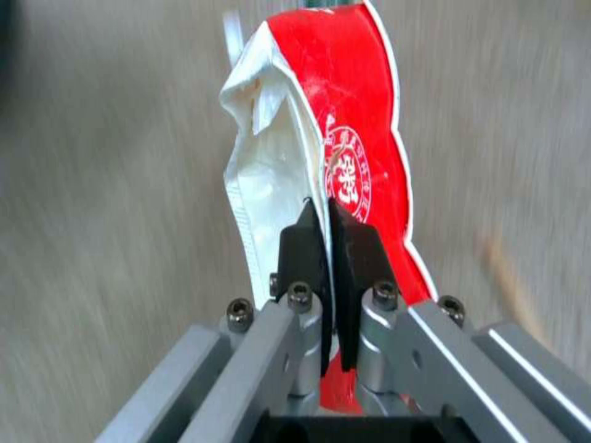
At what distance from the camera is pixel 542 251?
1.028ft

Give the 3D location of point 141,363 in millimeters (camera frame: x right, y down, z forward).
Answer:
(-129, 91, 247)

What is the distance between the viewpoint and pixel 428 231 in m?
0.310

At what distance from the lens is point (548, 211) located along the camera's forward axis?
0.331 metres

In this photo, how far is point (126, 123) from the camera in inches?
12.88

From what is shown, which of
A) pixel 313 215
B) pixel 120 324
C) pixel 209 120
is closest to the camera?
pixel 313 215

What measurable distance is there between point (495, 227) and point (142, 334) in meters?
0.358

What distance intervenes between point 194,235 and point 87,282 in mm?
96

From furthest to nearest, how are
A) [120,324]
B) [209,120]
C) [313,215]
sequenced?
[209,120] > [120,324] > [313,215]

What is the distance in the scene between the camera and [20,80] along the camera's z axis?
334 mm

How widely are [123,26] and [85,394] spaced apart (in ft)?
1.064

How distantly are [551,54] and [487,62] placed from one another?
4.12 inches

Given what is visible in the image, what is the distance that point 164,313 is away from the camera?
26.2 centimetres

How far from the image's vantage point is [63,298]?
25.9 cm

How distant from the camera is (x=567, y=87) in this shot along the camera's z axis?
1.326 ft

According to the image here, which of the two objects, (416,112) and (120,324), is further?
(416,112)

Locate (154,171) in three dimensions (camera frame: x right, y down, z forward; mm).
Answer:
(-148, -37, 310)

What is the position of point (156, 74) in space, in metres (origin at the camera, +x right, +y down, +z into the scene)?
(-0.167, -0.128, 0.354)

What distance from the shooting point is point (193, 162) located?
31.7 cm

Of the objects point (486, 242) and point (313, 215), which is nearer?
point (313, 215)

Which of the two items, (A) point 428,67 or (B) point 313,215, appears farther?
(A) point 428,67

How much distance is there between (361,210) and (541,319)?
0.256 meters

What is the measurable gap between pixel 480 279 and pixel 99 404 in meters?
0.352
